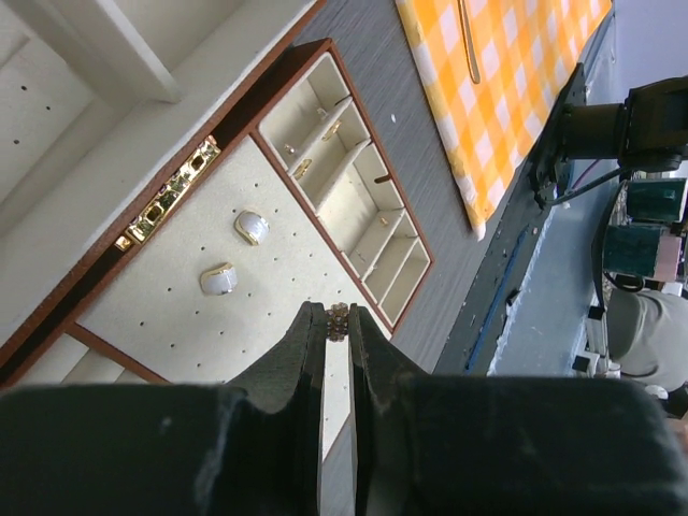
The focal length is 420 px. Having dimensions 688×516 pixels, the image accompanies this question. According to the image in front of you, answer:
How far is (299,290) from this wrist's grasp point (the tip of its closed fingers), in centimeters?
4.7

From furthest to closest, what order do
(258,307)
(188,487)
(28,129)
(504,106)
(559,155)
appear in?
(559,155) → (504,106) → (258,307) → (28,129) → (188,487)

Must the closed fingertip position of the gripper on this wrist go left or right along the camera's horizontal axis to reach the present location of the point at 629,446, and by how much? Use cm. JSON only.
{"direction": "right", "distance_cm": 2.5}

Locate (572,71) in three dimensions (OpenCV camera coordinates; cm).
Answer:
(27.4, -22.8, 50.3)

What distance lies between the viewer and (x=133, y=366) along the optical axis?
0.140m

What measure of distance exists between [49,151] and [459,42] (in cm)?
27.9

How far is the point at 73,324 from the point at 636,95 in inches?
21.09

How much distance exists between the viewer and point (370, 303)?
23.6cm

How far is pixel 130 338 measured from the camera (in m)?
0.137

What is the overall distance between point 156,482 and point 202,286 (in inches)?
5.11

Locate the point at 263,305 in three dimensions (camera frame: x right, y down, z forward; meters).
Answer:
(-0.034, 0.019, 0.178)

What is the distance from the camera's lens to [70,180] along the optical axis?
0.118m

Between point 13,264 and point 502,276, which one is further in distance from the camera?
point 502,276

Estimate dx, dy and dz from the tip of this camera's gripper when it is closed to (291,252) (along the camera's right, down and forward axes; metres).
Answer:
(-0.020, -0.022, 0.036)

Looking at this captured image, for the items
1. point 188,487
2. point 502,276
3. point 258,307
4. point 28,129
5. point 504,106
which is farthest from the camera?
point 502,276

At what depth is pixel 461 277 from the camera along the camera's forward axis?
374mm

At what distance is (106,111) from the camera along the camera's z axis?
5.30 inches

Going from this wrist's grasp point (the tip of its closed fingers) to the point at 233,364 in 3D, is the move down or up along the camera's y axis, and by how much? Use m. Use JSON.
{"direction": "down", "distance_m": 0.024}

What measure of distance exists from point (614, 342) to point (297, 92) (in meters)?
2.191

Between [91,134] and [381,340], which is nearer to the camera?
[381,340]

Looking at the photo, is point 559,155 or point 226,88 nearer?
point 226,88

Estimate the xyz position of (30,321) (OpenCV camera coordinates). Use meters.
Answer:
(-0.064, 0.013, 0.085)

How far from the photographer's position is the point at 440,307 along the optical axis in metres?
0.351

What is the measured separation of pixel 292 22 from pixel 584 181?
0.642 metres

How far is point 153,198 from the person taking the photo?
0.335 ft

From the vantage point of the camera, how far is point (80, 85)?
12.8 cm

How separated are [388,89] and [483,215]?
161 mm
